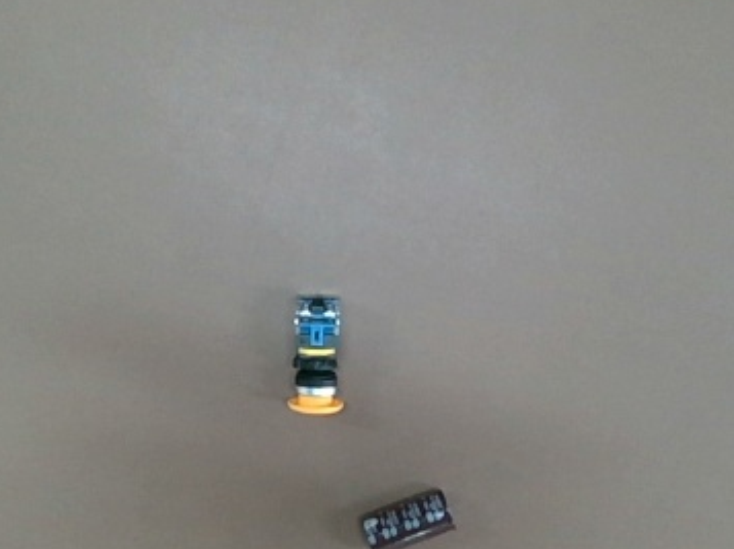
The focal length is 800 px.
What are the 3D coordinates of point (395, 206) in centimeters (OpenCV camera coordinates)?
(1.9, -4.7, 56.5)

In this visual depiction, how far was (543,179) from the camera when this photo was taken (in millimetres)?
570

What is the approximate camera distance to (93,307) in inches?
21.92

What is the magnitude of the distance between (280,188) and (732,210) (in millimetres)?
319

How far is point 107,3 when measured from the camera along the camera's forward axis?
1.799 feet

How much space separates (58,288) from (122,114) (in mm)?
132

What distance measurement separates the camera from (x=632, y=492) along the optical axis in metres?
0.583

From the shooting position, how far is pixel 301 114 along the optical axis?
55.9cm

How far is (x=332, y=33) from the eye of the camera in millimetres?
558

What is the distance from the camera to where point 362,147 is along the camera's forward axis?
0.562 meters

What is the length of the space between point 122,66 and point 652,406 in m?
0.447

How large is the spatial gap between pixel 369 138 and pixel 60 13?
232 mm

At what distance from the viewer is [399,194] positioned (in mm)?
565

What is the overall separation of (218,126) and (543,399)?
0.989 feet

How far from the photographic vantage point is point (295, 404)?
0.539 meters

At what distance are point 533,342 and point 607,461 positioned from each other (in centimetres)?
10.3

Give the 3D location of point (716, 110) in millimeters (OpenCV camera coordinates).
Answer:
(243, -115, 573)

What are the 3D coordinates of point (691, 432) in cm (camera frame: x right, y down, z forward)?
(23.4, 11.5, 58.3)
